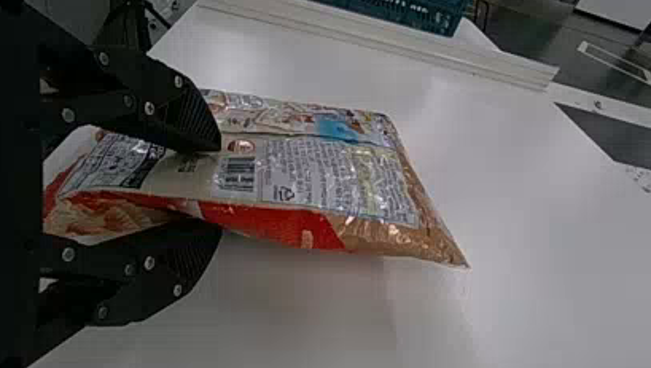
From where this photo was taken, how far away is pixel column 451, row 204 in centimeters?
30.1 centimeters
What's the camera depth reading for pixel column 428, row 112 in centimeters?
42.8 centimeters
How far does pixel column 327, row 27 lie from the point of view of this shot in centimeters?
53.0 centimeters
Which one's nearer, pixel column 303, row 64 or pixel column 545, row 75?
pixel column 303, row 64
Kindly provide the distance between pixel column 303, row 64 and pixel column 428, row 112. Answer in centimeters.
17.0 centimeters
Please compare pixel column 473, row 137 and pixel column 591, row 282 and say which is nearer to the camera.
pixel column 591, row 282
